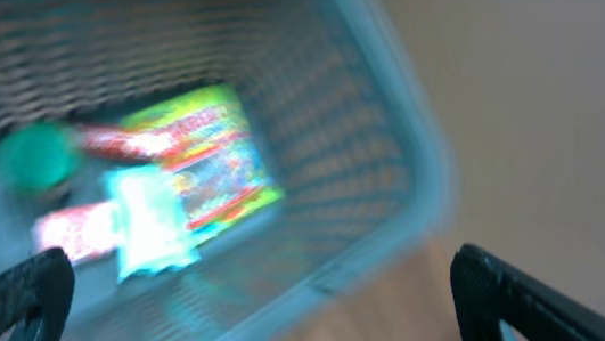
**gripper right or left of the red packet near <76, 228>?**
Right.

**Is the basket near <59, 27> farther than 40 centimeters from the gripper's fingertips by straight-line distance?**
No.

**For moving the basket near <59, 27> to the red packet, state the direction in the image: up or down.**
Down.

**Hey, if I nudge the gripper 10 centimeters forward, are the fingertips going to end up short of the red packet?**
Yes.

